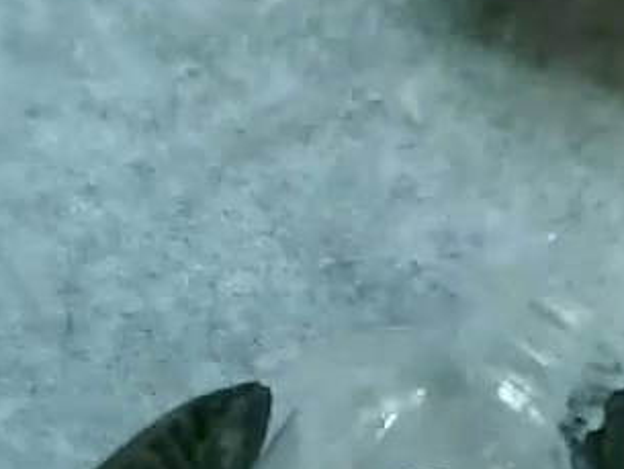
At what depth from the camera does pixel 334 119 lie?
139mm

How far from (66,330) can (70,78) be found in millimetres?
44

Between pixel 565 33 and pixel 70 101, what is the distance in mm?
74

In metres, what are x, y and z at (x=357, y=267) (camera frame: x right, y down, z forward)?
(0.007, 0.005, 0.150)

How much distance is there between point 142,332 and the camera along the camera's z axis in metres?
0.159

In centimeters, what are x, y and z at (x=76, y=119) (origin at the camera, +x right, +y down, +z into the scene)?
(-3.5, -1.7, 14.2)

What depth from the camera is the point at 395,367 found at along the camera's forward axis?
0.158m

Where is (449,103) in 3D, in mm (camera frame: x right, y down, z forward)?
(20, -20, 136)

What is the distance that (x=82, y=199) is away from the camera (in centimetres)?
14.8

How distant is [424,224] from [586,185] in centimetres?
2.6

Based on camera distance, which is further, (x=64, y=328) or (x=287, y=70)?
(x=64, y=328)

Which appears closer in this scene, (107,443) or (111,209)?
(111,209)

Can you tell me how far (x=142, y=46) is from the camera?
0.136m

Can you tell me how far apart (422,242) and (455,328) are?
0.67 inches

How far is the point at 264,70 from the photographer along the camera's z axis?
0.136 m

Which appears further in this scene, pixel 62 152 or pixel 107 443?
pixel 107 443

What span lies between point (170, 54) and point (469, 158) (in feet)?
0.155

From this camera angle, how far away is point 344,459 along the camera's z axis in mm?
166

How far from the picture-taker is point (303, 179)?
0.144m

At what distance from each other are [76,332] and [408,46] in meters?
0.074

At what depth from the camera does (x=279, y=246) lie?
0.149 metres
